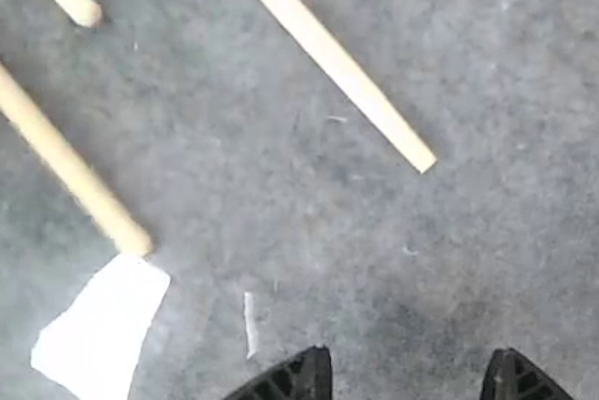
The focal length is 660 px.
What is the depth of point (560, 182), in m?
0.14
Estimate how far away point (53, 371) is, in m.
0.15
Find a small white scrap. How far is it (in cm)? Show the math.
Position in the image: (87, 350)
Opposite edges: (70, 390), (144, 261)
Size in pixels = √((144 − 70)² + (390 − 261)²) = 149 px
True size ≈ 3.5 cm
Distance = focal length × true size ÷ size in pixels = 660 × 3.5 ÷ 149 = 15.5 cm
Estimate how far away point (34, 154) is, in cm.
14.3
